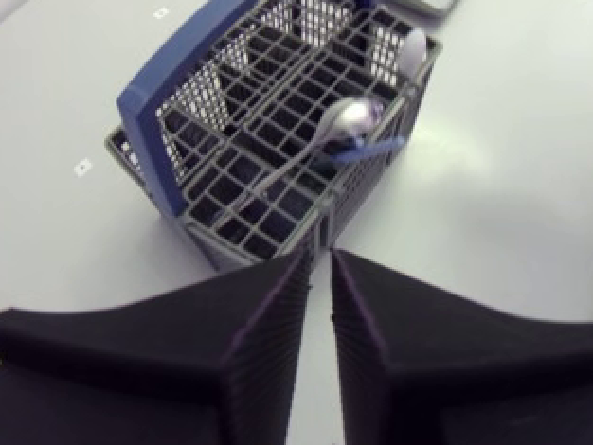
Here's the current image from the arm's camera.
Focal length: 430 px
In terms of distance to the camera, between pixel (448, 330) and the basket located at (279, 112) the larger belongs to the basket located at (279, 112).
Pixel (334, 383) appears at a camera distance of 0.318 m.
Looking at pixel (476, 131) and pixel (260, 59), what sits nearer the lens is pixel (260, 59).
